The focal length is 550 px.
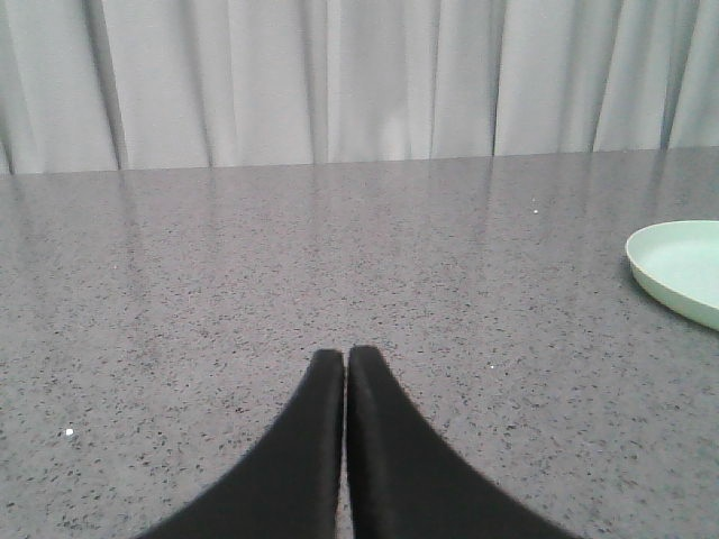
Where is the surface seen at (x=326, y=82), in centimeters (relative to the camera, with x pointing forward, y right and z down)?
(73.5, -2.4, -21.5)

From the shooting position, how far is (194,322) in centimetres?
37.7

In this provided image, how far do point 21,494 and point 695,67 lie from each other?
90.8 cm

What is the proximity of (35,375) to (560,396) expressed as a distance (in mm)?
296

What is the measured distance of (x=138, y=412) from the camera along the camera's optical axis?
0.293 meters

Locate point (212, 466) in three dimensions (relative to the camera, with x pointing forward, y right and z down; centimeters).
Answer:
(25.7, -6.0, 10.2)

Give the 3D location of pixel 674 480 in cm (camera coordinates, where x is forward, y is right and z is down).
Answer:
(24.5, 14.6, 10.4)

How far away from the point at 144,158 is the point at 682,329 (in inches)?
25.26

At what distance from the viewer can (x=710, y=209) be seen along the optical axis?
0.575m

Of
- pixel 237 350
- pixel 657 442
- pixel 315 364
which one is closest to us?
pixel 315 364

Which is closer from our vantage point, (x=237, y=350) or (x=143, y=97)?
(x=237, y=350)

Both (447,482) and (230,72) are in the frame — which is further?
(230,72)

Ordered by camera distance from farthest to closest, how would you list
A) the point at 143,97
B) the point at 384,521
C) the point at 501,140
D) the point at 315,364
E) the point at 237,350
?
the point at 501,140, the point at 143,97, the point at 237,350, the point at 315,364, the point at 384,521

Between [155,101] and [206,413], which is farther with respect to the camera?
[155,101]

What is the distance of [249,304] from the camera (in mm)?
397

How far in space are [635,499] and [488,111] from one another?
24.47 inches

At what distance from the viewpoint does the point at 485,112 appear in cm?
77.8

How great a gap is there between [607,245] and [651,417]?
0.766 feet

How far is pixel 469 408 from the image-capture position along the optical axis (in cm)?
29.1

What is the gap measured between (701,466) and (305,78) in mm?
619

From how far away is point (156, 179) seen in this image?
699 millimetres

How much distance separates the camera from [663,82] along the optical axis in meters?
0.794

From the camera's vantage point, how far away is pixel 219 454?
0.869ft
